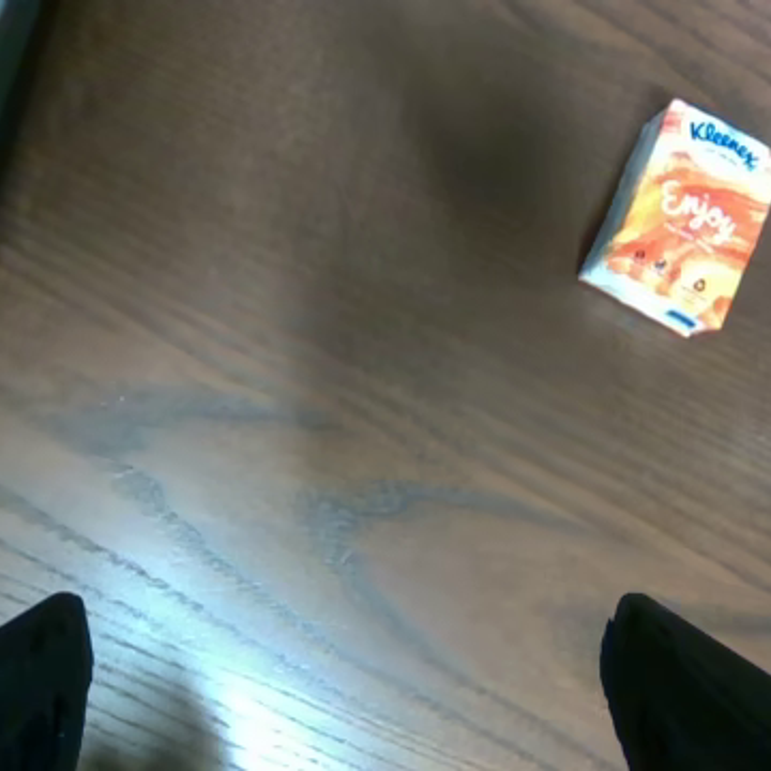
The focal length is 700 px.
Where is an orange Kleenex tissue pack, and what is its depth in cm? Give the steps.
Position in the image: (673, 247)
Edge pixels: (645, 313), (727, 125)
Span in the image = √((727 - 645)² + (313 - 125)²) = 205 px
True span ≈ 7.5 cm
Distance from the camera = focal length × true span / span in the image = 700 × 7.5 / 205 = 25.6 cm
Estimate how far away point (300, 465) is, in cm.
26.4
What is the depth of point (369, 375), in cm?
26.8
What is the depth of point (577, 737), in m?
0.262
